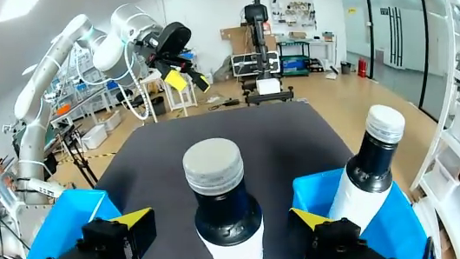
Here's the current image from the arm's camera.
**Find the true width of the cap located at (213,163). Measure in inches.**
1.5 inches.

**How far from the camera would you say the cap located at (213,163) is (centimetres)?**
11.4 centimetres.

